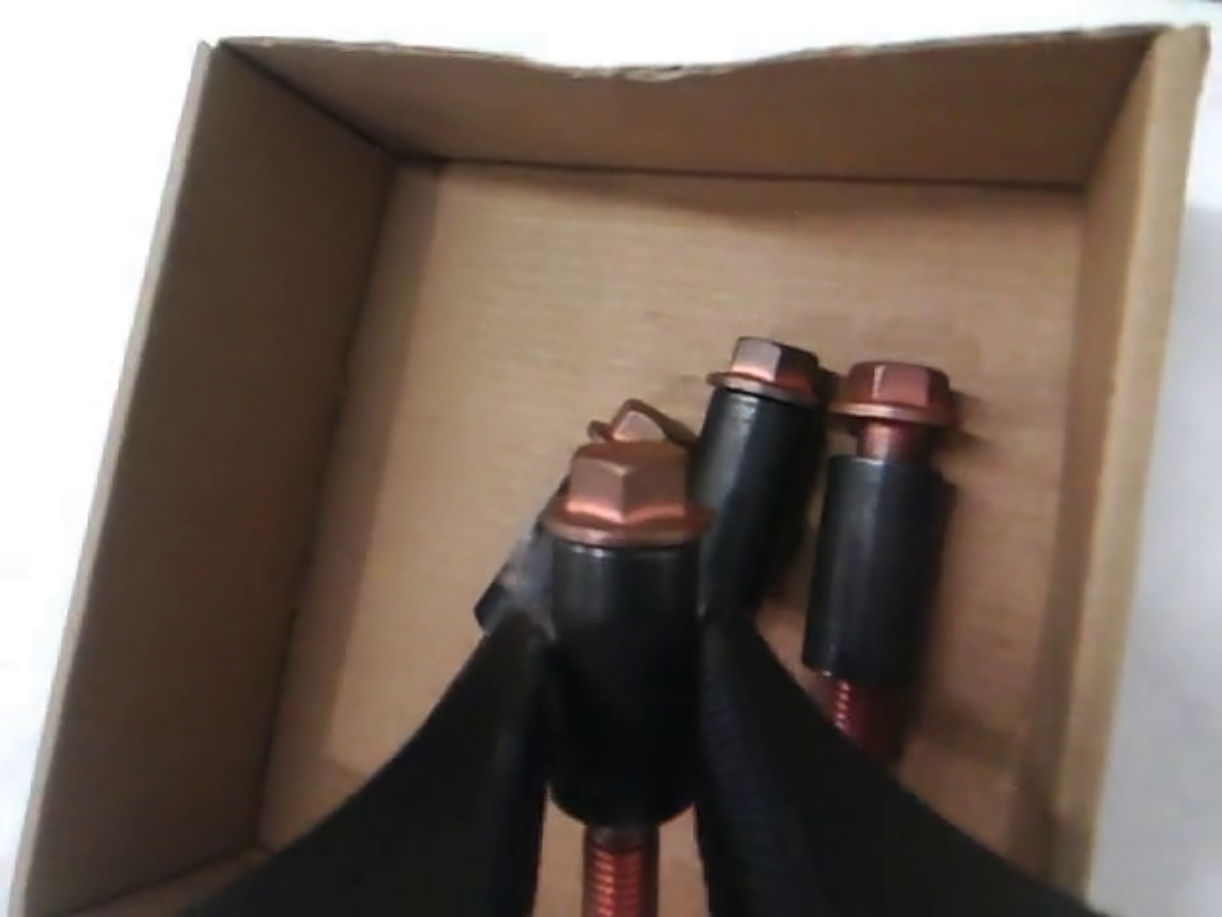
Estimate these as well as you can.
If you cut the photo in half but wanted to keep the copper bolt @ (x=898, y=405), which half would you throw away, left or right?
(a) left (b) right
(a) left
Does the left side of the frame lie nearer to the cardboard box @ (x=426, y=256) than the right side does?
(a) no (b) yes
(b) yes
